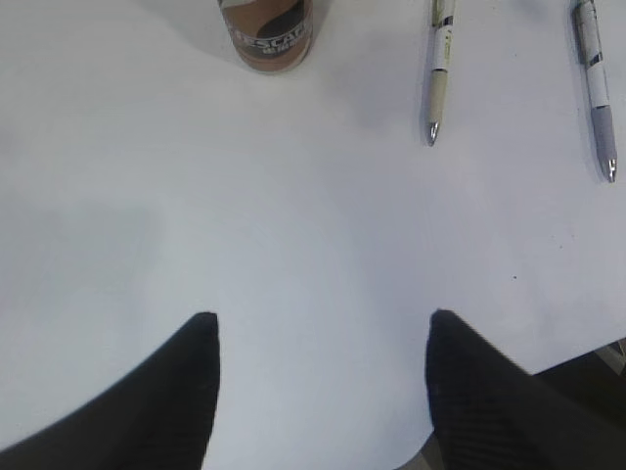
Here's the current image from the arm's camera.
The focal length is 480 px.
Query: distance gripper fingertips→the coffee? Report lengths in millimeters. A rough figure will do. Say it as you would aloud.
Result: Two hundred seventeen millimetres
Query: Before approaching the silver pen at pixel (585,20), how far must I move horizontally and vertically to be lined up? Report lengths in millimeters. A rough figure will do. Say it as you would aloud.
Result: One hundred ninety-five millimetres right / eighty-one millimetres up
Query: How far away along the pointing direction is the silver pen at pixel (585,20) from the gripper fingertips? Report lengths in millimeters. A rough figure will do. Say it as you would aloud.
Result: Two hundred eighty-six millimetres
